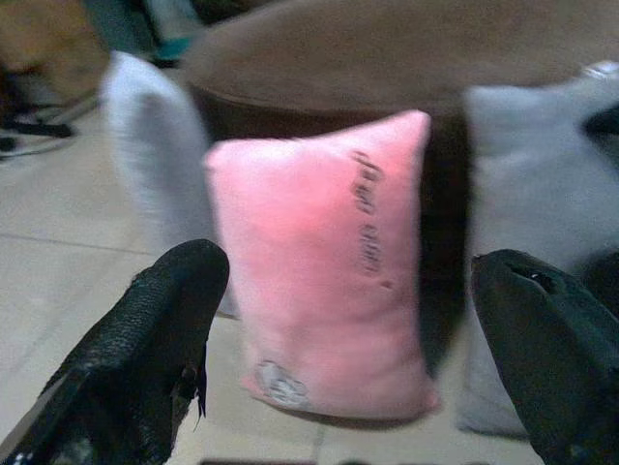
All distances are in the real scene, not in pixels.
I'd like to know the distance between the spot at pixel 529,312 and the spot at pixel 250,362. Answer: 20.9 inches
Report the depth value at the spot at pixel 529,312. Answer: 3.0 inches
Are the camera and the spot at pixel 542,394 less than 2.1 inches apart? Yes or no? Answer: No
Which one's nearer, the spot at pixel 427,395 or the spot at pixel 153,412? Answer: The spot at pixel 153,412
When you look at this photo, can you tell me which of the two, the spot at pixel 250,362 or the spot at pixel 486,232, is positioned farther away from the camera that took it? Answer: The spot at pixel 250,362
How far is the spot at pixel 186,229 from me, looking through this camera? Answer: 23.2 inches
Taking depth into account, what's the distance between the spot at pixel 153,412 and the spot at pixel 186,229? Answer: 21.6 inches
